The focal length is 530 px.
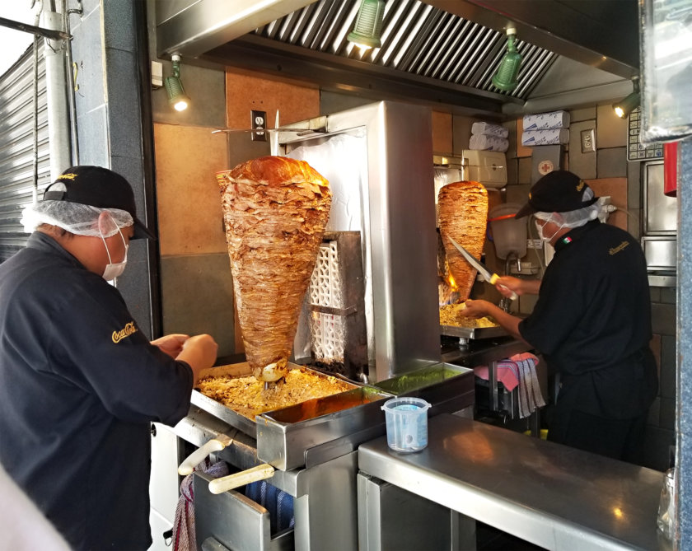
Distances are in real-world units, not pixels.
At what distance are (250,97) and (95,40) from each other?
87 cm

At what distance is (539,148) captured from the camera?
451cm

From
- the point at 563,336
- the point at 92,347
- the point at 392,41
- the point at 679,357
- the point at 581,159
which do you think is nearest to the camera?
the point at 679,357

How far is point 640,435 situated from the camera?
280 centimetres

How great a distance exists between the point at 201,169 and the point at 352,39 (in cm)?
125

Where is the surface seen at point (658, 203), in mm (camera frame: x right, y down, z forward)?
(2332, -541, 3957)

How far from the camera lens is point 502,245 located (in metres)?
4.64

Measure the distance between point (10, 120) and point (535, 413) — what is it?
452cm

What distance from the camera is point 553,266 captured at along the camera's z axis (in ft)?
9.11

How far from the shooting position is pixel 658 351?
13.4 ft

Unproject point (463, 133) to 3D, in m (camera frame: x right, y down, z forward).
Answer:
(1.02, -1.24, 4.62)

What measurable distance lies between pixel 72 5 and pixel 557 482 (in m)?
3.35

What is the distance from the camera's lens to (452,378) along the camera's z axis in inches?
89.0

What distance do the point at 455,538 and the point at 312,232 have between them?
1.32 metres

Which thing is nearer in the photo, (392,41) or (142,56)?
(142,56)

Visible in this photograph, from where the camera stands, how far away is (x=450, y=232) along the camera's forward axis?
3543 mm

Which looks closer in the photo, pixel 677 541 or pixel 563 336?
pixel 677 541

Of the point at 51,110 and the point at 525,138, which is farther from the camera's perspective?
the point at 525,138

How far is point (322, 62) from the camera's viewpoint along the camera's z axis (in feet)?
10.9

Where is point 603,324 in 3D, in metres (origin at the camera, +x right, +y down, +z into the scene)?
(1.27, 0.24, 2.62)

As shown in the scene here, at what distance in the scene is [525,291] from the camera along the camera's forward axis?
3402mm

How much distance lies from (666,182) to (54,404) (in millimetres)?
1886

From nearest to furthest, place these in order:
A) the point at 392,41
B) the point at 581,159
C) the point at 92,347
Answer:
the point at 92,347 → the point at 392,41 → the point at 581,159
